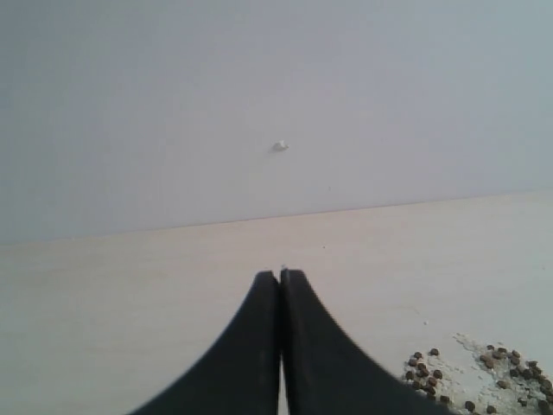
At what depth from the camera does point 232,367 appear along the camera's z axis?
0.072 meters

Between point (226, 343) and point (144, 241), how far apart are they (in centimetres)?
61.0

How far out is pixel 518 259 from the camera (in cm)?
55.1

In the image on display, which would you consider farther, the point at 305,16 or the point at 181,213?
the point at 181,213

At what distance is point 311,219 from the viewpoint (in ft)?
2.311

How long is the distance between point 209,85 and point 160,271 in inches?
10.63

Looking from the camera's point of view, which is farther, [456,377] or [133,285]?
[133,285]

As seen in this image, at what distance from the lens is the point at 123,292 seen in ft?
1.734

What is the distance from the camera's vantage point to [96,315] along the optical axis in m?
0.487

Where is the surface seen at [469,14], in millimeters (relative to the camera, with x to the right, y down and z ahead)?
(280, -250, 619)

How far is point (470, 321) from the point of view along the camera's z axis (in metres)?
0.442

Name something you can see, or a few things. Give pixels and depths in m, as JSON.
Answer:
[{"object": "beans", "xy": [488, 360], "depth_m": 0.385}]

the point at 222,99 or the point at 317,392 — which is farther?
the point at 222,99

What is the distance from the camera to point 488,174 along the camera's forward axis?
28.79 inches

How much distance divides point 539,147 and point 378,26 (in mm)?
356

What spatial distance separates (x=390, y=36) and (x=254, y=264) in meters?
0.379

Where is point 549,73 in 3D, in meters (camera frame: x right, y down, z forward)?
(0.428, -0.178, 0.670)

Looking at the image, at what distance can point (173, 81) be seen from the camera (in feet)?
1.993
